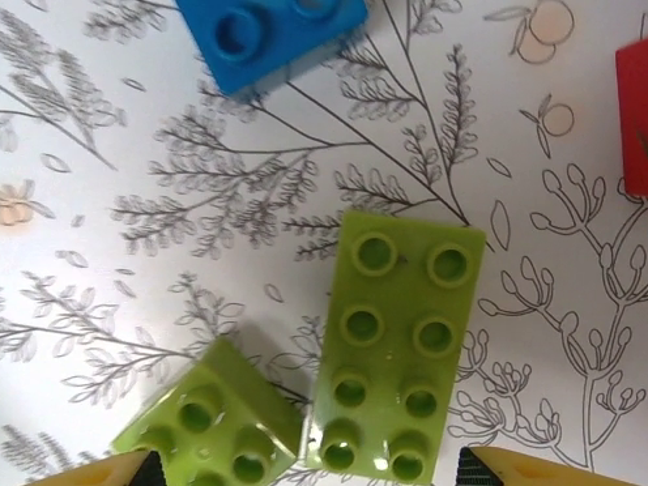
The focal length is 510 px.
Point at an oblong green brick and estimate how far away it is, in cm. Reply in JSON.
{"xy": [400, 345], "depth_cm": 11.4}
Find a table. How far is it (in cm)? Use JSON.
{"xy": [42, 227], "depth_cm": 12.6}
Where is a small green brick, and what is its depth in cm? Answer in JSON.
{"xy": [204, 443], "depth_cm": 11.3}
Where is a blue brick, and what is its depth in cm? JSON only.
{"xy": [264, 11], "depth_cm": 9.4}
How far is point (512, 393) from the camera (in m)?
0.127
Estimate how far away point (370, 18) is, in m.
0.110
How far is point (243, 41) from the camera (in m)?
0.095
